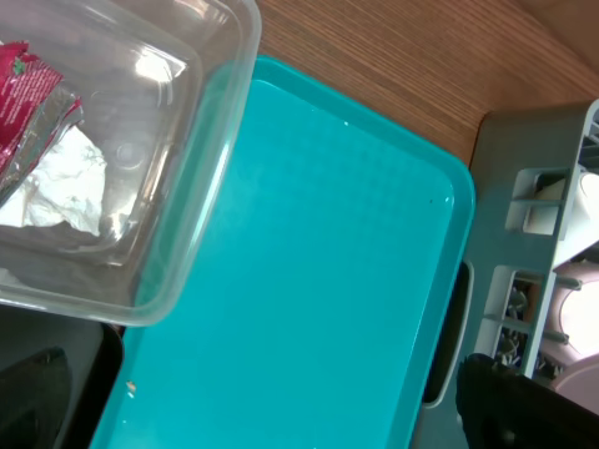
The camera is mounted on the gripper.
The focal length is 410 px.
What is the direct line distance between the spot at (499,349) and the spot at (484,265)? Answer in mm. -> 81 millimeters
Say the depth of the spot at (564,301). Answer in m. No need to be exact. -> 0.42 meters
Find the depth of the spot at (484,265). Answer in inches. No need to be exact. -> 16 inches
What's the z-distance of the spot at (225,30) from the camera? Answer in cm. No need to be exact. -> 23 centimeters
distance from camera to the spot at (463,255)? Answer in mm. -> 434 millimeters
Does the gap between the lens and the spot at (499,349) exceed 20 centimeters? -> yes
